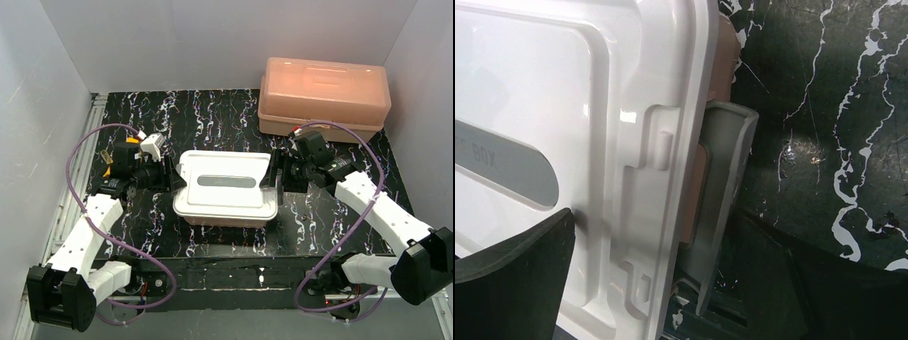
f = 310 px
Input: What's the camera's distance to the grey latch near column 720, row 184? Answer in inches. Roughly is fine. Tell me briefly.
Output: 5 in or so.
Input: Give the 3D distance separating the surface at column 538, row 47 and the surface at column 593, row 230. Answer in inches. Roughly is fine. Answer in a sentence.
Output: The distance is about 3 in.
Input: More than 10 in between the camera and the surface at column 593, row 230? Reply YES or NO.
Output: NO
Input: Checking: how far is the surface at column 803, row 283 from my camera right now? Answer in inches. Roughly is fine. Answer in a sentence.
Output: Its depth is about 3 in.
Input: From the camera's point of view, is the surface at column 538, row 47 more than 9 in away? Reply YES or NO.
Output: NO
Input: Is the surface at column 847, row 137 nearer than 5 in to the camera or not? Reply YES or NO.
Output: NO
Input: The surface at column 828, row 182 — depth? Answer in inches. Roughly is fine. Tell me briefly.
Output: About 10 in from the camera.
